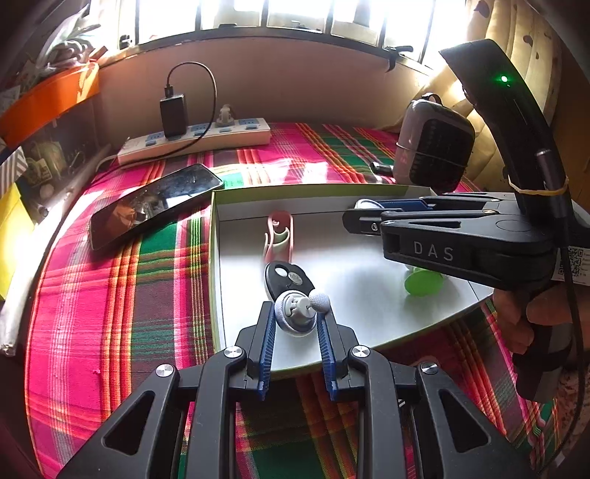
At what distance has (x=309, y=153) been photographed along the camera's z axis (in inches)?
12.97

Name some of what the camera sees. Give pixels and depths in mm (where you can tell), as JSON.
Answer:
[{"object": "green-rimmed white box", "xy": [216, 236]}, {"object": "black phone", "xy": [155, 203], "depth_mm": 202}, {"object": "black disc", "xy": [288, 278], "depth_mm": 149}]

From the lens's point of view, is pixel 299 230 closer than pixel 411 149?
Yes

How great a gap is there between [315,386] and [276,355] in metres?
0.032

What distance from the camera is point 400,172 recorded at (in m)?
0.273

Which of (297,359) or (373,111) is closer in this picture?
(297,359)

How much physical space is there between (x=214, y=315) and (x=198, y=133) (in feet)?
0.974

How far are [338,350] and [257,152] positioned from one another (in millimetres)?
302

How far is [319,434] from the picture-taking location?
10.2 cm

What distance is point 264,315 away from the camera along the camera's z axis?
105 mm

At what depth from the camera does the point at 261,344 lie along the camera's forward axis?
0.276 feet

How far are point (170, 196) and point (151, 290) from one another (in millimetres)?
108

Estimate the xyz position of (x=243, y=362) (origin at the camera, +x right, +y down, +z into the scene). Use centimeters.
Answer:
(-1.9, 4.2, 7.6)

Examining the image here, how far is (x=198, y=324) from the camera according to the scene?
0.464ft

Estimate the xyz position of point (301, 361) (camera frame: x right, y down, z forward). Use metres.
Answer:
(0.004, 0.070, 0.131)

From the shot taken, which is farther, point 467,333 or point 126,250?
point 126,250

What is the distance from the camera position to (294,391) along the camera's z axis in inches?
4.71

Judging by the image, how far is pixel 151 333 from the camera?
13.0 cm
